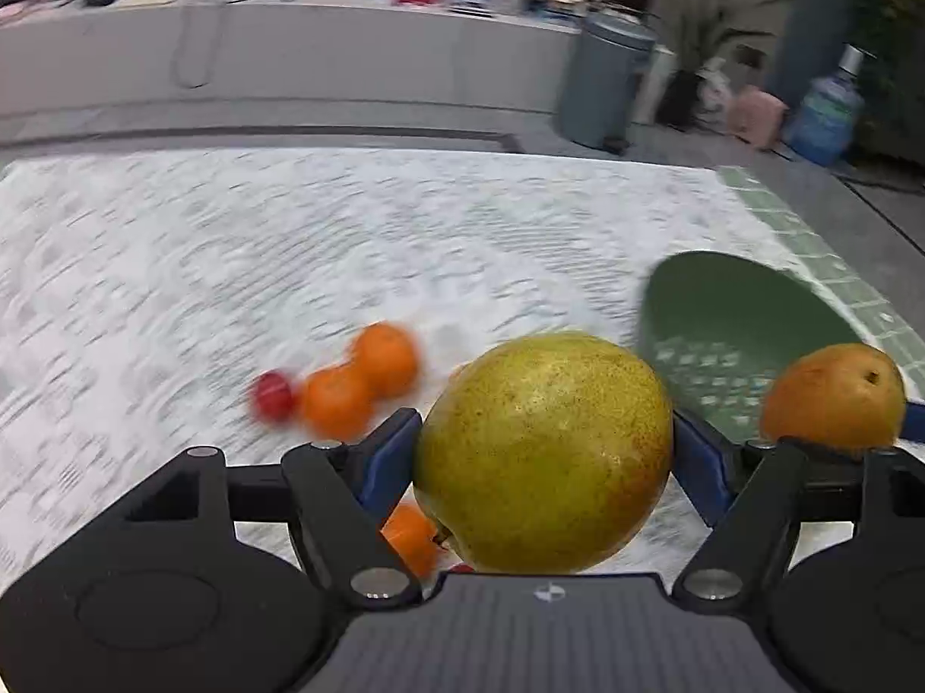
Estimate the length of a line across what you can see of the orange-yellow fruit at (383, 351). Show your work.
Real size ≈ 4.6 cm
Edge pixels: (364, 328), (411, 387)
Size in the image = √((411 − 364)² + (387 − 328)²) = 75 px
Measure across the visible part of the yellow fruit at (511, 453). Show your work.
Real size ≈ 5.8 cm
Edge pixels: (416, 453), (670, 453)
Size in the image = 670 − 416 = 254 px
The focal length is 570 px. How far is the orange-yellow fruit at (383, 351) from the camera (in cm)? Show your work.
Distance = focal length × real size / size in the image = 570 × 4.6 / 75 = 35.0 cm
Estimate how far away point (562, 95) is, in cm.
182.5
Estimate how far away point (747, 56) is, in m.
2.383
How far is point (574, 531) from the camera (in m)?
0.112
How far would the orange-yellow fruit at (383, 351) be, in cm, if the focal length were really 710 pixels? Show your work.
Distance = focal length × real size / size in the image = 710 × 4.6 / 75 = 43.5 cm
